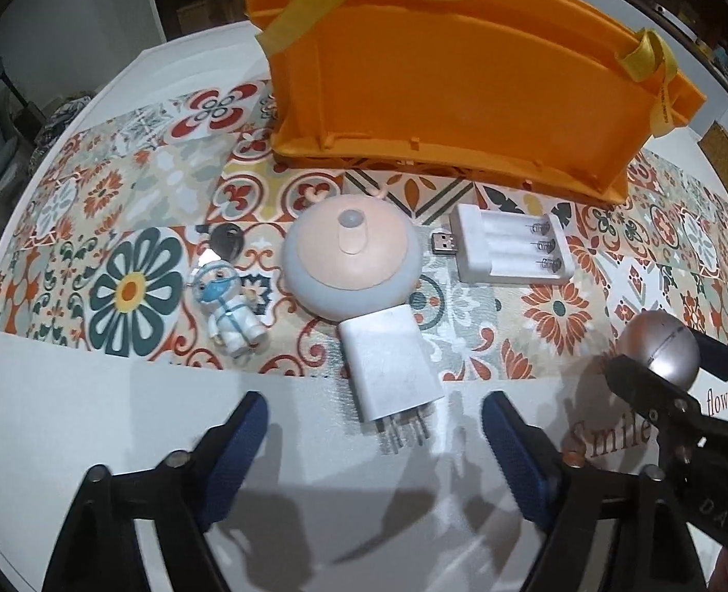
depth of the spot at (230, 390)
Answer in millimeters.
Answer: approximately 149 millimeters
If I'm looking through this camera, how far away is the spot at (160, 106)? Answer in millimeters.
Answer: approximately 265 millimeters
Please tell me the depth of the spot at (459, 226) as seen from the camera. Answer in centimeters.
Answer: approximately 17.4 centimeters
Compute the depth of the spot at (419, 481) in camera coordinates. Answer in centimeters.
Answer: approximately 13.3 centimeters
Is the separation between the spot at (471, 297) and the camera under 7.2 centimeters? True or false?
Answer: false
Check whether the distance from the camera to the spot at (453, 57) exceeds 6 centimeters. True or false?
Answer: true
